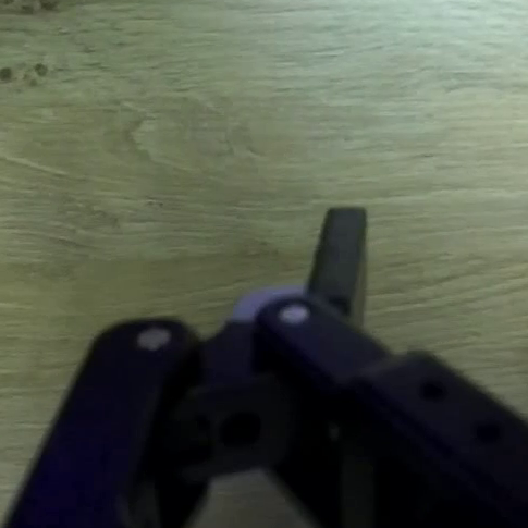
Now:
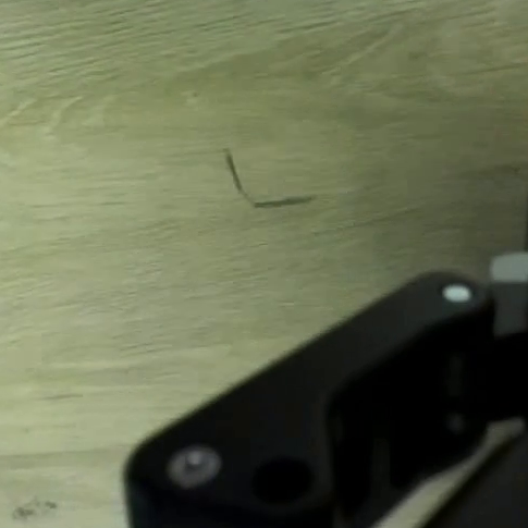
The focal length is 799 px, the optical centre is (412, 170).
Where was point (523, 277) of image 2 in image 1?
on the gripper
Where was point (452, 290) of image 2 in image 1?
on the gripper
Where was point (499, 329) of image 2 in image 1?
on the gripper
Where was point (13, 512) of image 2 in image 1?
out of view
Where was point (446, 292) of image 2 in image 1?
on the gripper
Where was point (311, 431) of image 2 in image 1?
on the gripper
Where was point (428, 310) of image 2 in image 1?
on the gripper
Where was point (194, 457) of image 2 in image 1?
on the gripper
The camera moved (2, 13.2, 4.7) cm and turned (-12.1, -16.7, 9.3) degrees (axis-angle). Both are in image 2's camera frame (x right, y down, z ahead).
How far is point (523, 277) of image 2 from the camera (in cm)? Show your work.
Match in image 1: it moves with the camera, so can't triangulate
Depth ≈ 13.7 cm
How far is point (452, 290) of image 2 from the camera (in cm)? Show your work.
Match in image 1: it moves with the camera, so can't triangulate
Depth ≈ 12.0 cm
